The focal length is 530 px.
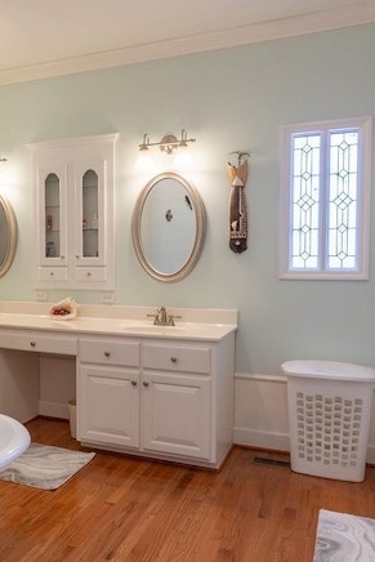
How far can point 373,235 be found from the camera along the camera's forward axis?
3.41 meters

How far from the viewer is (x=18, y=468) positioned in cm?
305

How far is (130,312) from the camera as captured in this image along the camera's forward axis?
3826mm

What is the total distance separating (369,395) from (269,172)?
58.2 inches

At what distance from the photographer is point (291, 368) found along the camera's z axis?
10.7 feet

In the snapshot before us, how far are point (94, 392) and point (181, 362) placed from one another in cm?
62

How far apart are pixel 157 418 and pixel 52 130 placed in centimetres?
229

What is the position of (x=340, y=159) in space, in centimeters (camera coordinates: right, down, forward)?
(91, -75, 346)

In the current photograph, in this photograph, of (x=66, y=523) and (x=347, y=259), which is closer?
(x=66, y=523)

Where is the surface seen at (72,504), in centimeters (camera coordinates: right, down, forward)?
(-60, 116, 267)

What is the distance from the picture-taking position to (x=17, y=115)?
13.2 ft

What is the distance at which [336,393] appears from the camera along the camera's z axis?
3171mm

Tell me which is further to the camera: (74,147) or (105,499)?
(74,147)

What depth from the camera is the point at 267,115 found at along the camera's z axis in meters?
3.54

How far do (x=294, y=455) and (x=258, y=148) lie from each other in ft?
6.33

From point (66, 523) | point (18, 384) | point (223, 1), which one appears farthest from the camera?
point (18, 384)

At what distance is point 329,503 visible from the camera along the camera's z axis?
2895mm

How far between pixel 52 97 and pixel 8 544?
3116mm

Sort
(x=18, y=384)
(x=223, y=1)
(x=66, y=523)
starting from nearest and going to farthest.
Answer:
(x=66, y=523) → (x=223, y=1) → (x=18, y=384)

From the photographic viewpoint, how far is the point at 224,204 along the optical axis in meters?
3.63

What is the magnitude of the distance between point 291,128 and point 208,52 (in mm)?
779

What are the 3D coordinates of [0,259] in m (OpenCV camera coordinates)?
(-1.54, -0.17, 4.11)

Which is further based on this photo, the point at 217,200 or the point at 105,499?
the point at 217,200
